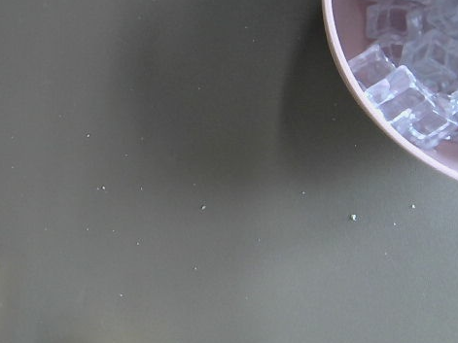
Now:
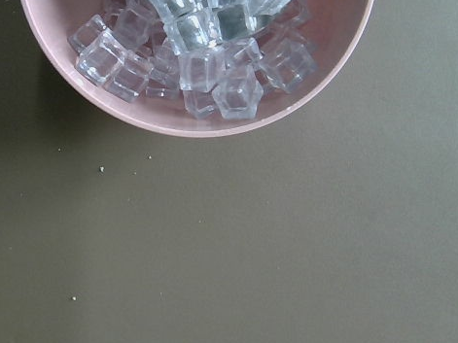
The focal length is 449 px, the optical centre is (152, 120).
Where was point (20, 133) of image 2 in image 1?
[259, 172]
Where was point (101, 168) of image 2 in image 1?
[353, 216]
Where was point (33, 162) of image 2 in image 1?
[273, 205]
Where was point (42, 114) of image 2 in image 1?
[284, 151]
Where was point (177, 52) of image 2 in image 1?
out of view
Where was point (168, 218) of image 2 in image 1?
[436, 278]
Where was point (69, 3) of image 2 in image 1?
[343, 31]
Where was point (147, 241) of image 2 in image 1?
[408, 303]
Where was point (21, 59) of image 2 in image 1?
[261, 91]
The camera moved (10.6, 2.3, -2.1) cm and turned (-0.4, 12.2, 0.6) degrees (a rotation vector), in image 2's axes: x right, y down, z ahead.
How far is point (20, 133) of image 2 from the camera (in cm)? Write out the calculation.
In image 1: (259, 172)
Lens distortion: small
With the camera's turn undone = (259, 172) rotated by (0.4, -12.2, -0.6) degrees = (162, 167)
Shift in x = 162 − 20 = 142 px
Pixels from centre = 162 − 152 = 10 px
Depth = (focal length × move right − pixels from centre × move ahead) / shift = (449 × 10.6 − 10 × (-2.1)) / 142 = (4759.4 − (-21)) / 142 = 4780.4 / 142 = 33.7 cm
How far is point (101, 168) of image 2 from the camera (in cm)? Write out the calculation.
In image 1: (353, 216)
Lens distortion: small
With the camera's turn undone = (353, 216) rotated by (0.4, -12.2, -0.6) degrees = (247, 205)
Shift in x = 247 − 101 = 146 px
Pixels from centre = 247 − 152 = 95 px
Depth = (focal length × move right − pixels from centre × move ahead) / shift = (449 × 10.6 − 95 × (-2.1)) / 146 = (4759.4 − (-199.5)) / 146 = 4958.9 / 146 = 34.0 cm
